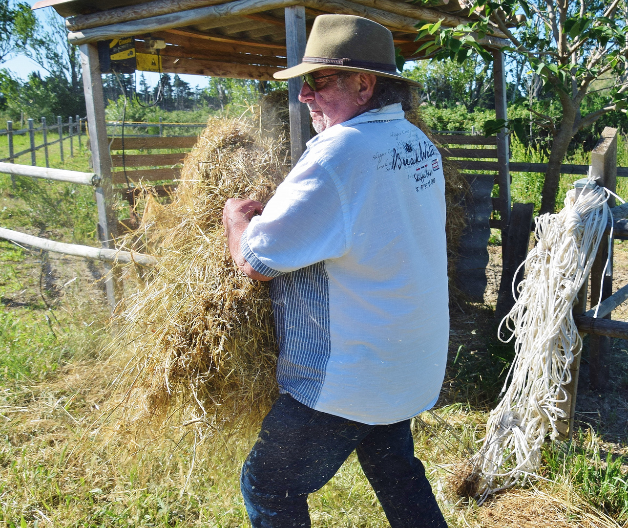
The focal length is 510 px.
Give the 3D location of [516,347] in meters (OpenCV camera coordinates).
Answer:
(1.14, 0.47, 2.85)

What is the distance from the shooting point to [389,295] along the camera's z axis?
1.57 metres

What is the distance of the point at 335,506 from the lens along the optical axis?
2559 mm

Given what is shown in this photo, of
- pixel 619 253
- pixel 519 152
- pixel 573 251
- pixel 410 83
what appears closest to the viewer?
pixel 410 83

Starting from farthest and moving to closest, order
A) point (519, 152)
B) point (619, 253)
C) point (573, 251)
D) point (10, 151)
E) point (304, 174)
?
point (10, 151) > point (519, 152) > point (619, 253) > point (573, 251) > point (304, 174)

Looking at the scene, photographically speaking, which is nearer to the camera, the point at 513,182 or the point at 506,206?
the point at 506,206

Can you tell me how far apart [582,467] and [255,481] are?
180 centimetres

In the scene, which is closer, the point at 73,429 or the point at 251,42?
the point at 73,429

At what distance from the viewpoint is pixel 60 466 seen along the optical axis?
284 cm

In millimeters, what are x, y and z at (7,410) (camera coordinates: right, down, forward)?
(-2011, 958, 3316)

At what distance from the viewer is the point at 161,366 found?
201 centimetres

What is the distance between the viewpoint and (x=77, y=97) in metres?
35.0

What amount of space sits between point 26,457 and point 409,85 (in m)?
2.87

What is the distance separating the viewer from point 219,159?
2.79 m

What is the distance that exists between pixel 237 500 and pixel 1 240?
635cm

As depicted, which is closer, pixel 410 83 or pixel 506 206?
pixel 410 83

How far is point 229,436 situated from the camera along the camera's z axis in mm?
2160

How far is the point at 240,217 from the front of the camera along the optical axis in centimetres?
182

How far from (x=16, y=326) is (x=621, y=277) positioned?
6.14m

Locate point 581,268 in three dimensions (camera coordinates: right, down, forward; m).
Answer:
(1.34, 0.02, 2.52)

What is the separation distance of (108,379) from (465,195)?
350cm

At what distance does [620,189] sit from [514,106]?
22.7 ft

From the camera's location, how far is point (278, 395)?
2.13 meters
